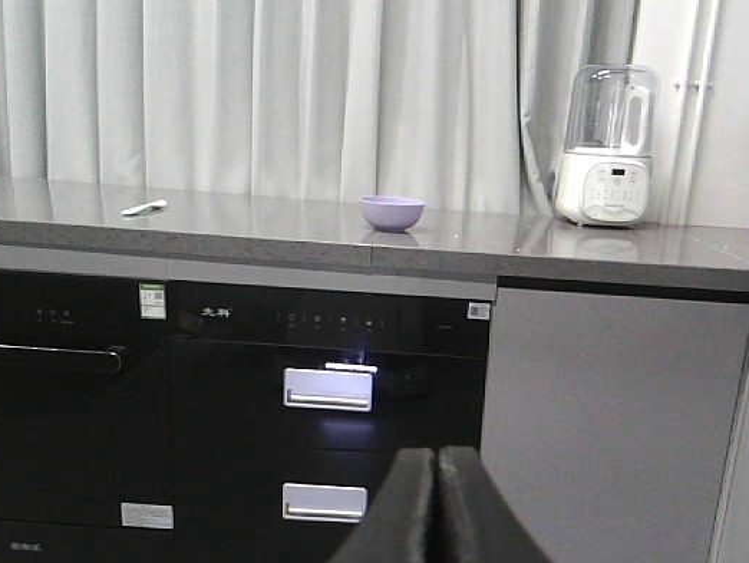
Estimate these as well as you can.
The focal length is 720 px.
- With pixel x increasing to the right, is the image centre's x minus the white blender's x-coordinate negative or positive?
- negative
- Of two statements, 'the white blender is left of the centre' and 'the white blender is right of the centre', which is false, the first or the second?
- the first
